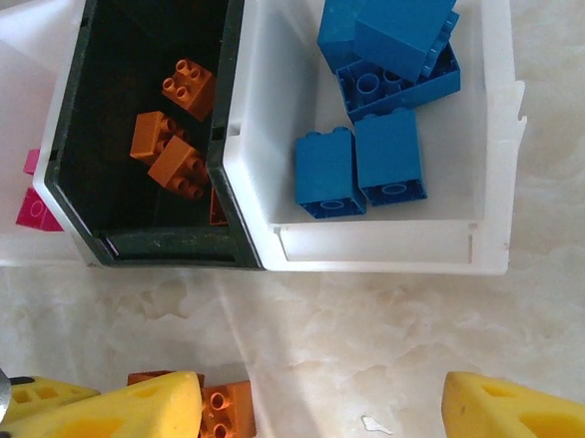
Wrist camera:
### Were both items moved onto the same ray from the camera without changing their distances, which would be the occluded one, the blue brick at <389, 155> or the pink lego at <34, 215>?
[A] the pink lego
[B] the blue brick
A

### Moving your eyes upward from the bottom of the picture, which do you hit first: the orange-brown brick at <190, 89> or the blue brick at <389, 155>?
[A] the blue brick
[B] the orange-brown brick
A

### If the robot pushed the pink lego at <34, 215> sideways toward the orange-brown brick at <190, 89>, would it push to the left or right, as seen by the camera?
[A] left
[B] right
B

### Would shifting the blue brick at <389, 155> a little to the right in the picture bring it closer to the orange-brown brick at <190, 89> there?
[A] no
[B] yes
A

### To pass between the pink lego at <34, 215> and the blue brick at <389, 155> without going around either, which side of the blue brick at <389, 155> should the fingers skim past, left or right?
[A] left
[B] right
A

